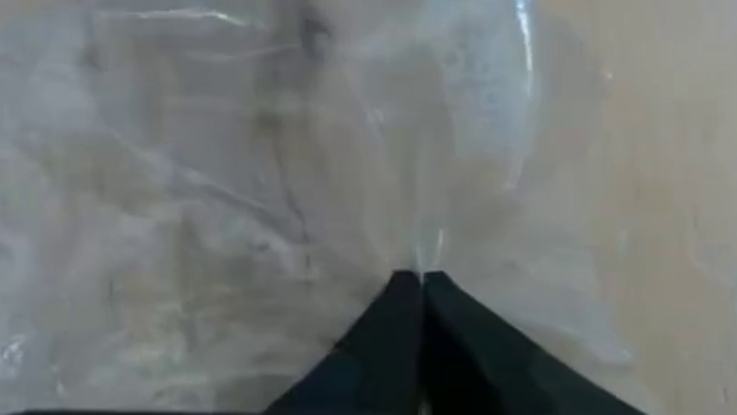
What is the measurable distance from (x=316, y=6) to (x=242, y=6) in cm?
1.5

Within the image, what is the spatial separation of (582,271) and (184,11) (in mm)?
91

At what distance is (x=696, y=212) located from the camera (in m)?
0.111

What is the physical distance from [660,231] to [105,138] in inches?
4.14

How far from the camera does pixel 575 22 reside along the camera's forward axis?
0.118 m

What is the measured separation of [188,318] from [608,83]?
0.092 m

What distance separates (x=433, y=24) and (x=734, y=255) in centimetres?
7.2

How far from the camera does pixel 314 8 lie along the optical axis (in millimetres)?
114

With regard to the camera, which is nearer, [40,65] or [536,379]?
[536,379]

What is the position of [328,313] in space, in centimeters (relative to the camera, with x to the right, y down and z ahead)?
(-0.7, 1.9, 10.5)

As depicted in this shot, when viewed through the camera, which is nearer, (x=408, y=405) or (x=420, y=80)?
(x=408, y=405)

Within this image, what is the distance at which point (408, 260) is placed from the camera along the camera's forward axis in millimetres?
108

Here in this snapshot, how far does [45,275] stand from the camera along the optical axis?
0.336 ft

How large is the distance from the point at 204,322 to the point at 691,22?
0.113 metres

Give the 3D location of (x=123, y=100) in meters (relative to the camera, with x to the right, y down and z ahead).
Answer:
(-0.046, -0.020, 0.109)

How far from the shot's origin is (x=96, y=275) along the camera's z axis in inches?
4.04

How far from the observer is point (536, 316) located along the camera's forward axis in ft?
0.349

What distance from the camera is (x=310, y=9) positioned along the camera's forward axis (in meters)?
0.114

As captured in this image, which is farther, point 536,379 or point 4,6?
point 4,6

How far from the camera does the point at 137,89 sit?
109 millimetres

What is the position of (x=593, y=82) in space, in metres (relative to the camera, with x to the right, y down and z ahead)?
(0.045, -0.025, 0.115)
